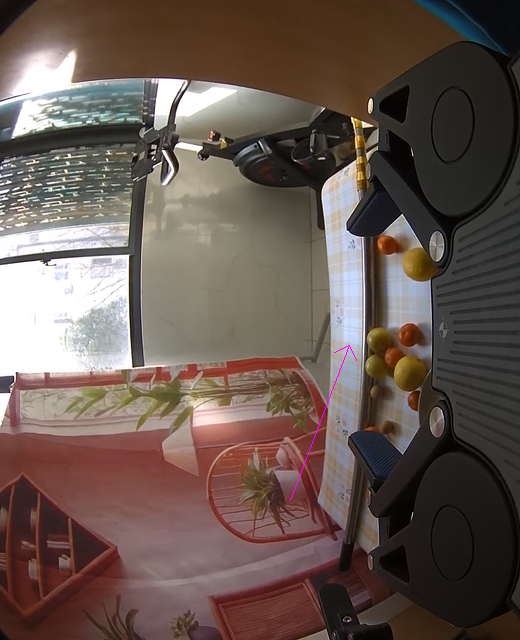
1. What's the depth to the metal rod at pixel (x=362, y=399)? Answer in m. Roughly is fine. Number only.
0.6
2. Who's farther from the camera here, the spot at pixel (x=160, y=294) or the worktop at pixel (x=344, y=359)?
spot at pixel (x=160, y=294)
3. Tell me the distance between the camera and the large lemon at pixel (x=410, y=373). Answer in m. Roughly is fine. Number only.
0.4
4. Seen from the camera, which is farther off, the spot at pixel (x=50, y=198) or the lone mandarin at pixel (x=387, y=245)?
spot at pixel (x=50, y=198)
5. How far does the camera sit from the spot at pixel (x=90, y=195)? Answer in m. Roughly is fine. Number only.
1.4
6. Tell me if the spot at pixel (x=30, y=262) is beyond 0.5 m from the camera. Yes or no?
Yes.
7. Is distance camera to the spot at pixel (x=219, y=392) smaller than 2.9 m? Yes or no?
Yes.
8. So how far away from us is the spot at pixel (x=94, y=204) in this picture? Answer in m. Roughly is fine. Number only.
1.4
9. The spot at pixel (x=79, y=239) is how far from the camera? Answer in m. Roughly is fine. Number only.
1.4
